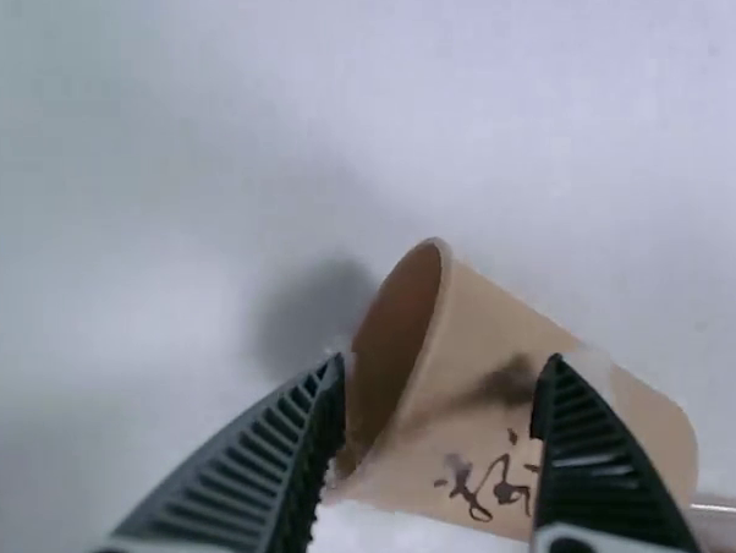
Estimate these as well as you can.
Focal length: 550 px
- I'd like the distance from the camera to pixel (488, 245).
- approx. 197 millimetres
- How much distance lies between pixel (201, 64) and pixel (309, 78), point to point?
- approx. 38 millimetres
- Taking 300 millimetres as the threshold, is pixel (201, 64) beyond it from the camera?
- no
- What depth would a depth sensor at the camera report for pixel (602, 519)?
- approx. 80 millimetres
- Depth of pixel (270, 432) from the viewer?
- approx. 102 millimetres
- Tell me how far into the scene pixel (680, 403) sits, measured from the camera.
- approx. 199 millimetres
